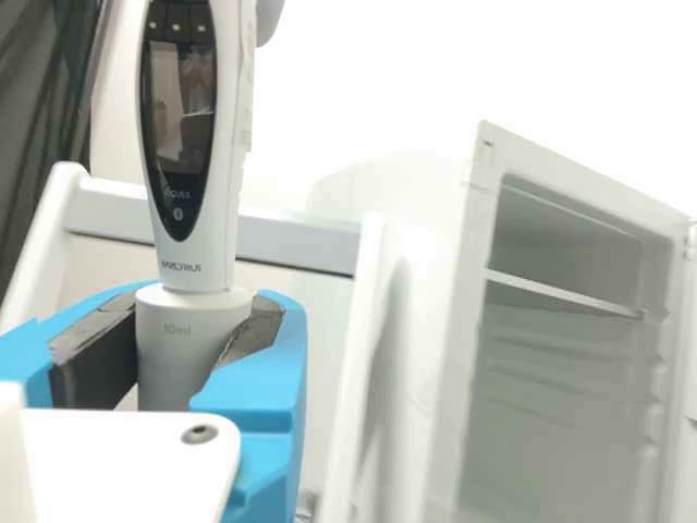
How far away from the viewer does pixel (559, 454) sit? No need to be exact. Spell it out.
fifty-nine centimetres
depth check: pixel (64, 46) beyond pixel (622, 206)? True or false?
true
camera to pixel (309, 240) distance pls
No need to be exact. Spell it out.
forty-one centimetres
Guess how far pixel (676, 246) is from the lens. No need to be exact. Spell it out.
fifty-two centimetres
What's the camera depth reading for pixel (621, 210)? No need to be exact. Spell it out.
forty-eight centimetres
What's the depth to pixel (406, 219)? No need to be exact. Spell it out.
forty-five centimetres
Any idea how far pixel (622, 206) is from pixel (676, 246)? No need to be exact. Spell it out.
ten centimetres
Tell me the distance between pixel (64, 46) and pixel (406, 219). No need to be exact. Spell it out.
one hundred four centimetres
